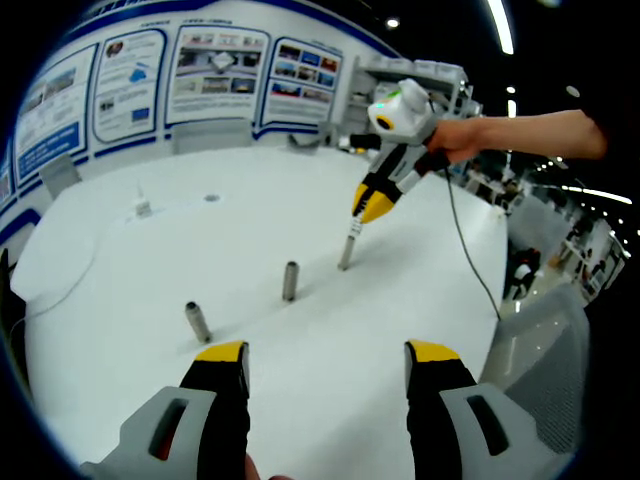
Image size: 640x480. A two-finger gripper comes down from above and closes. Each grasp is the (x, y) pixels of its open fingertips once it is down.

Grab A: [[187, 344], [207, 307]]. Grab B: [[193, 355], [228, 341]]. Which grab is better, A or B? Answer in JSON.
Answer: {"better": "A", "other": "misses"}

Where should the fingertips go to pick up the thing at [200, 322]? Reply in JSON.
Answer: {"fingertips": [[183, 332], [215, 318]]}

